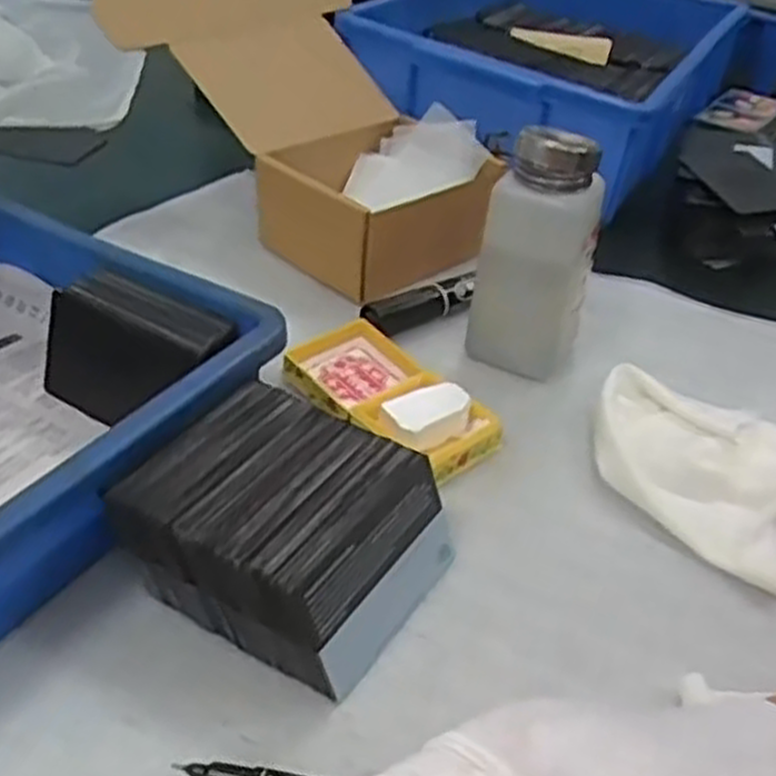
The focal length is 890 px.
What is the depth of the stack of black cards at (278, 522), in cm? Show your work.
Edge pixels: (159, 451), (419, 604)
True span ≈ 11.7 cm
Span in pixels = √((419 - 159)² + (604 - 451)²) = 302 px
Depth = focal length · true span / span in pixels = 890 · 11.7 / 302 = 34.5 cm
